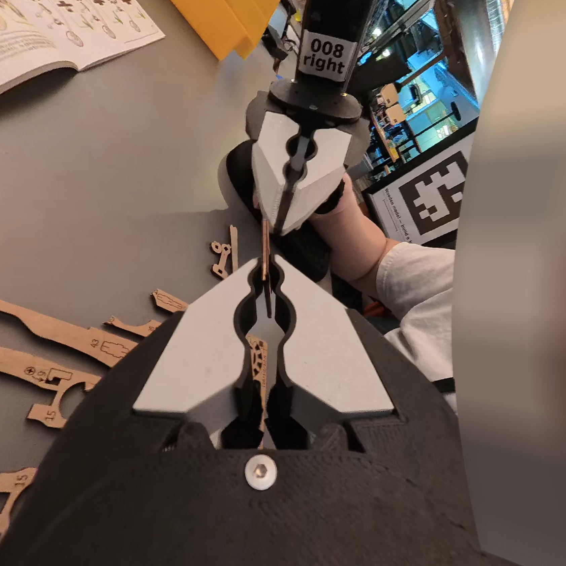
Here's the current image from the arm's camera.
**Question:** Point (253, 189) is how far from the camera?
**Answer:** 27.8 centimeters

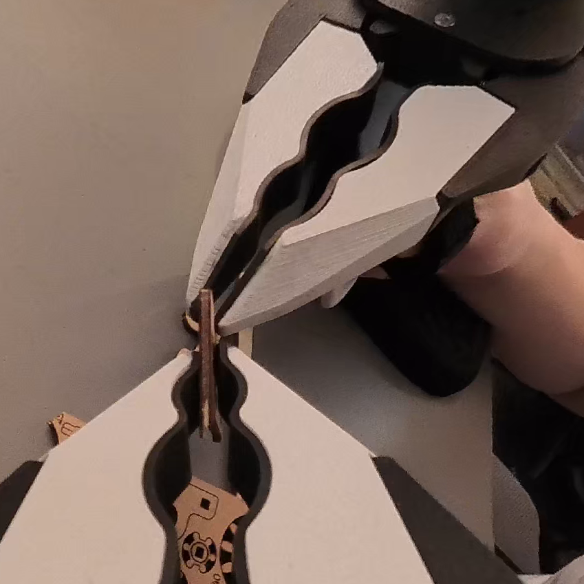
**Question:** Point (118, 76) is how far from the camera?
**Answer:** 24.7 centimeters

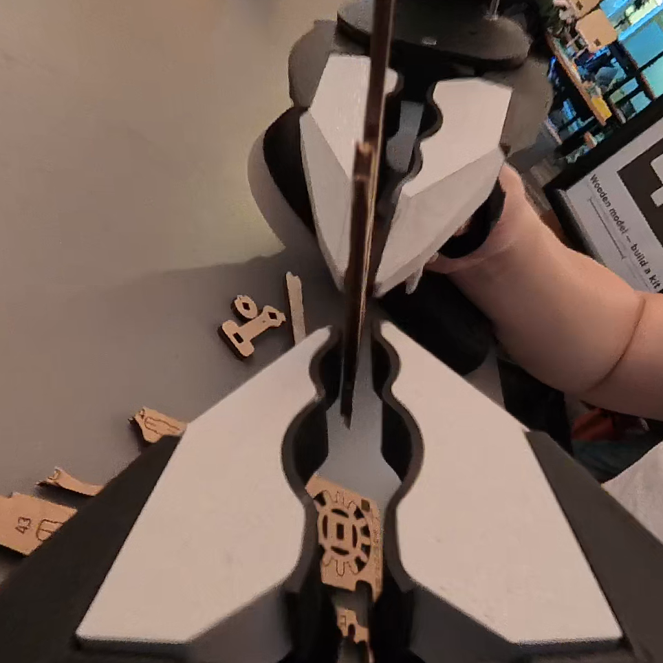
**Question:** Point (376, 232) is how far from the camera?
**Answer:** 14.0 centimeters

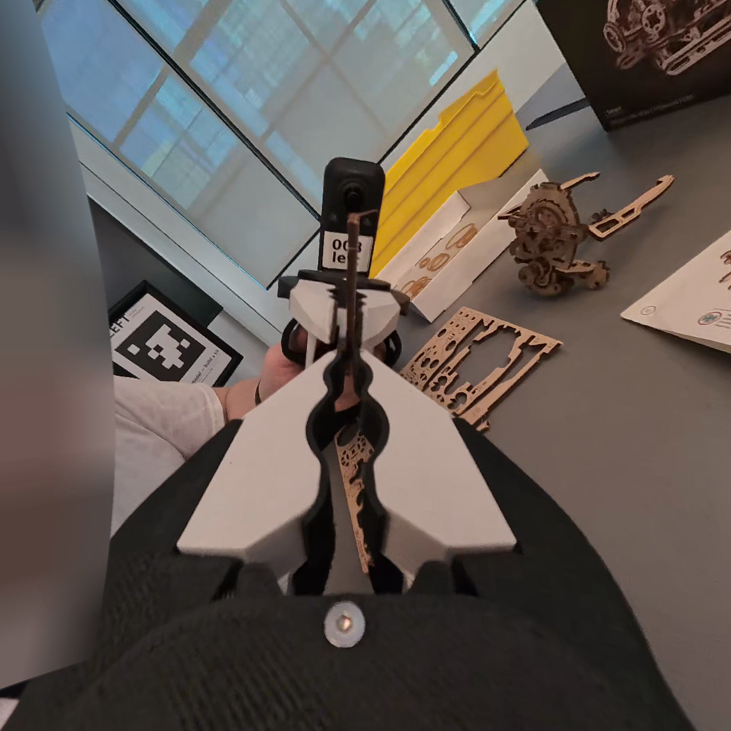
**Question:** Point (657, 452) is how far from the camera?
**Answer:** 14.8 centimeters

